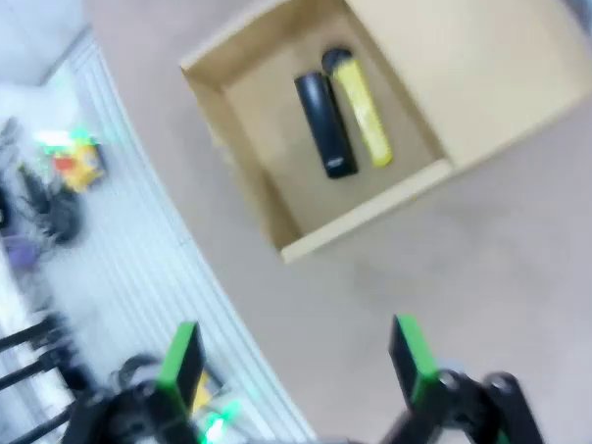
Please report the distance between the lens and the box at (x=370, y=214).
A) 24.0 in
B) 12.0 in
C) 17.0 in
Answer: B
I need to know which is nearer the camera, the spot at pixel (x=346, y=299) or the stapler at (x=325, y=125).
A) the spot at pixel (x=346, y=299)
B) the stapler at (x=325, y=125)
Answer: B
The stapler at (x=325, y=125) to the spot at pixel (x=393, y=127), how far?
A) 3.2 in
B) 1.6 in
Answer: A
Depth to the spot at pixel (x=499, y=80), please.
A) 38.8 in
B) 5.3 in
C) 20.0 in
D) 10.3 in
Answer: D
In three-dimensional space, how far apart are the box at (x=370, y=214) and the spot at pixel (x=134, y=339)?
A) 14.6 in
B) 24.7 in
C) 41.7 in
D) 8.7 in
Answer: B
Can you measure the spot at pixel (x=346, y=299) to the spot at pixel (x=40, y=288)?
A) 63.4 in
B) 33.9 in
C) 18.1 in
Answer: B
